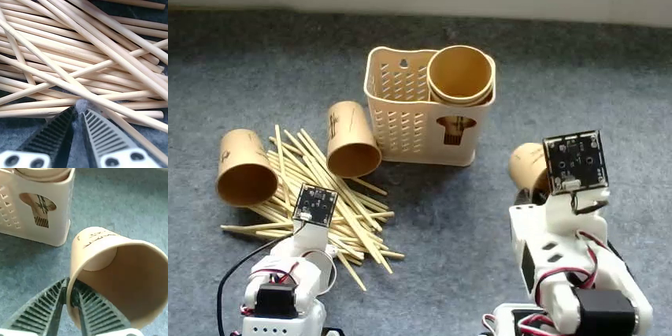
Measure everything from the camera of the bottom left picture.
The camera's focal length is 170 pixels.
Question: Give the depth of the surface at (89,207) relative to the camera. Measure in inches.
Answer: ~14.6 inches

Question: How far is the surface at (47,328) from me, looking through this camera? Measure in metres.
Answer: ~0.082 metres

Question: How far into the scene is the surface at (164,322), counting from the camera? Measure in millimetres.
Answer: ~298 millimetres

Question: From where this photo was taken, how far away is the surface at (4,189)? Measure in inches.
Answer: ~8.1 inches

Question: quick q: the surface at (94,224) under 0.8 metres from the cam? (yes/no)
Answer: yes

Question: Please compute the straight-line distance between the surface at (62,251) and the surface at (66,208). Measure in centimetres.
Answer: ~10.7 centimetres

